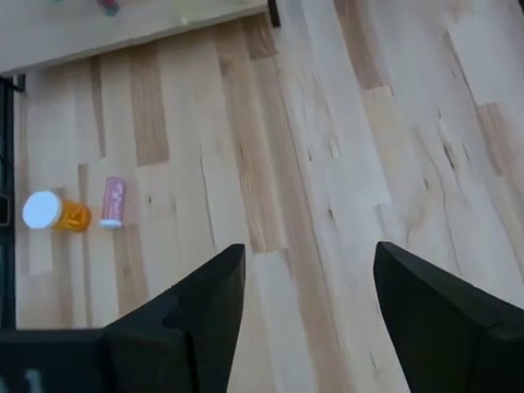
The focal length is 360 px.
how far in front of the tool tip is the white cap @ 44,203, along the approach
Round it. Answer in a sentence. -> The fingertips would draw level with the white cap @ 44,203 after a forward move of 28 cm.
how much left or right till im lined up with the white cap @ 44,203
Round it. Answer in a sentence. -> With respect to the gripper tips, the lateral displacement of the white cap @ 44,203 is 28 cm left.
